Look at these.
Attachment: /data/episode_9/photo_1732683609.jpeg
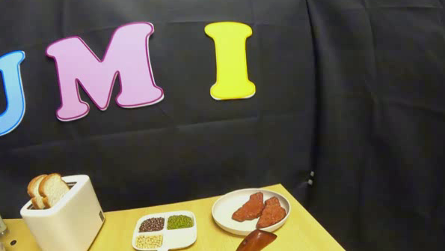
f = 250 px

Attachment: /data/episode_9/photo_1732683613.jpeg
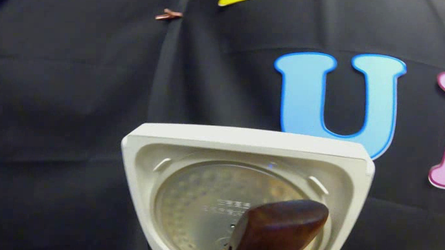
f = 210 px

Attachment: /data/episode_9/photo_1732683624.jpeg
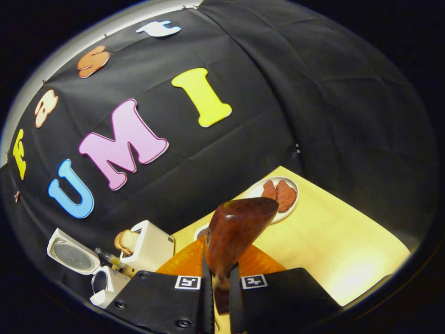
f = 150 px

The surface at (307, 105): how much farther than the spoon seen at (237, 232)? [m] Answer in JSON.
{"answer_m": 0.52}
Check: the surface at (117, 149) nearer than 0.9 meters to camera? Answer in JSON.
{"answer": true}
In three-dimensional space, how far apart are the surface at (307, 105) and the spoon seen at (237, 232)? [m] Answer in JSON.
{"answer_m": 0.76}
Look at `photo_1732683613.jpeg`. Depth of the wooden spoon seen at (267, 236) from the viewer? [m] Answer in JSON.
{"answer_m": 0.06}
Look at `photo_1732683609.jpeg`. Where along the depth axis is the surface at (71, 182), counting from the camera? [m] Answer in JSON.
{"answer_m": 0.52}
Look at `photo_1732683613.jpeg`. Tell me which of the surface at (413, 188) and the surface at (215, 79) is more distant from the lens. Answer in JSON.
{"answer": "surface at (215, 79)"}
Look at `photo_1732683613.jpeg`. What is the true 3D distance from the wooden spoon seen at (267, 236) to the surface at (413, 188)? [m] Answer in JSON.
{"answer_m": 0.49}
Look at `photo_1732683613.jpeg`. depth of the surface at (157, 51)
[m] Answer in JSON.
{"answer_m": 0.80}
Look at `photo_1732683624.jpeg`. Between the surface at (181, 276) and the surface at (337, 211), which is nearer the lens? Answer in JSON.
{"answer": "surface at (181, 276)"}
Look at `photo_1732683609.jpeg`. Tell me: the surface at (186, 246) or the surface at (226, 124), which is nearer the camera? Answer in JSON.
{"answer": "surface at (186, 246)"}
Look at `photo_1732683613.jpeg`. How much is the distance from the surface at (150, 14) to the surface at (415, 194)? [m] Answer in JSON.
{"answer_m": 1.15}
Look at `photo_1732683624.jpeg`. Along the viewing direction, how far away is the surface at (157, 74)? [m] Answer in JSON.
{"answer_m": 0.50}
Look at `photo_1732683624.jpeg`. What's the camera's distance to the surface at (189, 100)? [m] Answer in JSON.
{"answer_m": 0.58}
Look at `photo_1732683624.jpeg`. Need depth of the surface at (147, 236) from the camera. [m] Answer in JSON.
{"answer_m": 0.41}
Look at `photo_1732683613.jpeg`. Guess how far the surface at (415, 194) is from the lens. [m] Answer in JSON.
{"answer_m": 0.29}
